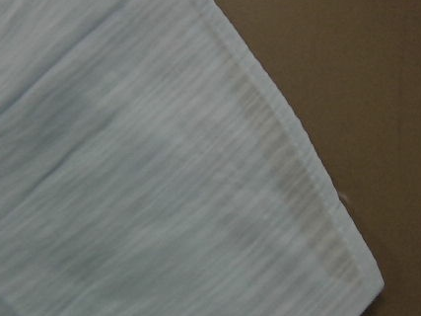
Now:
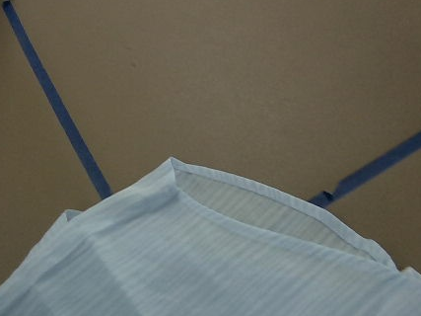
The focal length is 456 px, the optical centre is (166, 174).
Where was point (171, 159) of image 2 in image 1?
out of view
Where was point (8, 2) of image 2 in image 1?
out of view
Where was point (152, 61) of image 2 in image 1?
out of view
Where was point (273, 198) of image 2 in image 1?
out of view
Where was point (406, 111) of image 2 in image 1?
out of view
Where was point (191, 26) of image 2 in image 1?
out of view
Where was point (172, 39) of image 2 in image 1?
out of view
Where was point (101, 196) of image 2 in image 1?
out of view
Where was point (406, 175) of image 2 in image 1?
out of view
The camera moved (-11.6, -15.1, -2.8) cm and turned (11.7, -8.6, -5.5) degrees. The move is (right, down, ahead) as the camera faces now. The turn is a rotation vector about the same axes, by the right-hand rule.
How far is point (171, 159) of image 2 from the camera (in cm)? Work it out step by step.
Same point in image 1: out of view, so can't triangulate
Depth by eye ≈ 33.8 cm
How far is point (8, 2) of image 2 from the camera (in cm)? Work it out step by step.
Same point in image 1: out of view, so can't triangulate
Depth by eye ≈ 46.8 cm
